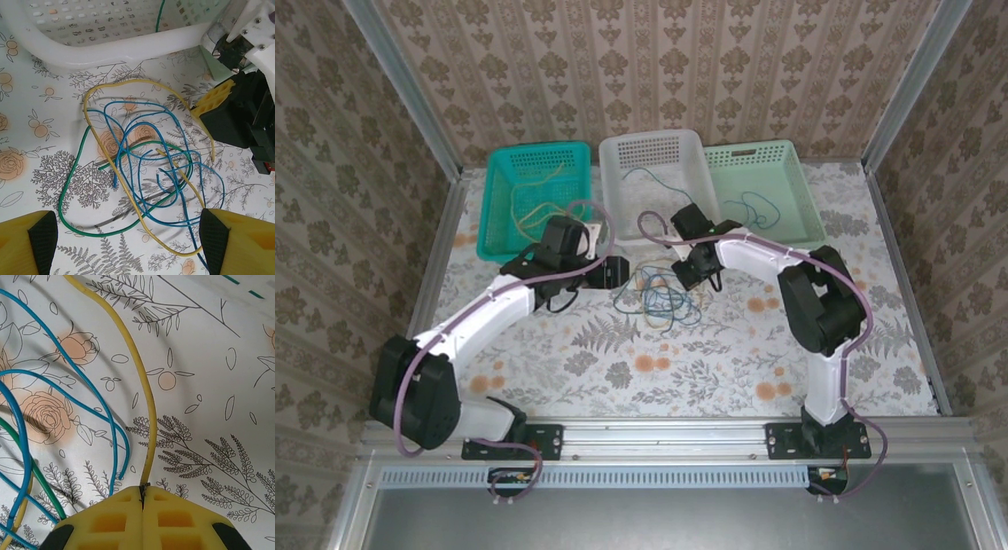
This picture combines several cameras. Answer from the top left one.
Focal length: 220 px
Work out how much farther the surface at [100, 77] lies from the camera than the surface at [239, 258] does. Give it in mm. 186 millimetres, approximately.
Would you say the surface at [103, 116] lies more than 340 millimetres from where the camera is? No
Between the surface at [138, 207] and the surface at [176, 56], which is nearer the lens? It looks like the surface at [138, 207] is nearer.
I'd like to know which is nearer the camera: the surface at [33, 257] or the surface at [45, 127]. the surface at [33, 257]
